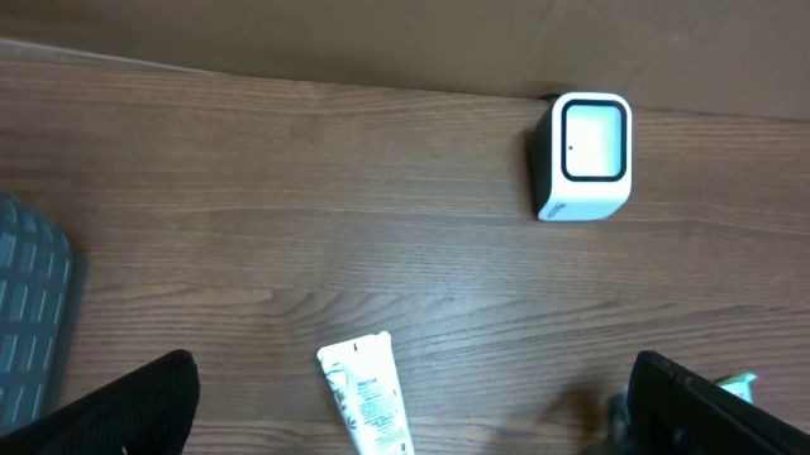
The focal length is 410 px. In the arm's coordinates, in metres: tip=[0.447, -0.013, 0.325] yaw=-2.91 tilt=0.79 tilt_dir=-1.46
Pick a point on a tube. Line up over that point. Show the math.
Tube: pixel (358, 365)
Going straight down, the gripper lands at: (364, 369)
Offset right in the picture ≈ -0.006 m
Offset up in the picture ≈ 0.002 m
Picture right, in the arm's axes = (cos(yaw), sin(yaw)) = (cos(-2.91), sin(-2.91)) = (-0.973, -0.230)
Picture up, in the arm's axes = (-sin(yaw), cos(yaw)) = (0.230, -0.973)
Move = offset right * picture right + offset up * picture up = -0.006 * (-0.973, -0.230) + 0.002 * (0.230, -0.973) = (0.006, -0.001) m
Goal = tip + move = (0.447, -0.013) + (0.006, -0.001) = (0.453, -0.014) m
Length of the move = sqrt(0.006^2 + (-0.001)^2) = 0.006 m
Already lined up (within 0.02 m)? 0.006 < 0.02, so yes
